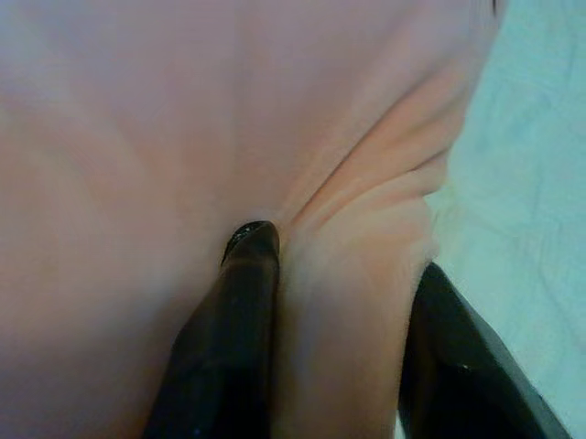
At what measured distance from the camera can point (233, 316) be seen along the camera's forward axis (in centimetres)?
6.3

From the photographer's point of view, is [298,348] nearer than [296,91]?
Yes

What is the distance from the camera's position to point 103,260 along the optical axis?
0.280 feet

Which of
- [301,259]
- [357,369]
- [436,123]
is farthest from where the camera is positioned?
[436,123]

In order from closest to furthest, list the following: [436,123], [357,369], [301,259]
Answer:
[357,369]
[301,259]
[436,123]

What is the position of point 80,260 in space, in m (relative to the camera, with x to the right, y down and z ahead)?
(-0.048, 0.010, 0.084)

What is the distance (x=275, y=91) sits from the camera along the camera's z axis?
0.099m

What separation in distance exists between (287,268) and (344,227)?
0.017 metres

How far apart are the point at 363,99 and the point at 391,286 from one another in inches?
2.17

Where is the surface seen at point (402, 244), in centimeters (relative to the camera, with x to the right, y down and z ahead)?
(2.3, 0.6, 7.6)

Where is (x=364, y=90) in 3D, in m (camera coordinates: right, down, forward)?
(0.020, -0.034, 0.100)

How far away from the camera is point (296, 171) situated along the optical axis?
0.333ft

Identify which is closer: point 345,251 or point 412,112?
point 345,251

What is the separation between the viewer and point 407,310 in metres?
0.067

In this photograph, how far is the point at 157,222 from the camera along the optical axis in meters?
0.091

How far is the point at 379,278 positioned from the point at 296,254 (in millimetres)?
24

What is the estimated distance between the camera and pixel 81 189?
8.7 centimetres

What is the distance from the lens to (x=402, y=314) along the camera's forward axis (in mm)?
66

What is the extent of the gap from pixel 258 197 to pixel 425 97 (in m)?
0.055

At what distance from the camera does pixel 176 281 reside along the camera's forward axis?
0.087 metres

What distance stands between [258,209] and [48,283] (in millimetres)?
50

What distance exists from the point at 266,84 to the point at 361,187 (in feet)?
0.120

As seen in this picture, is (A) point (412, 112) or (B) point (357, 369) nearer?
(B) point (357, 369)
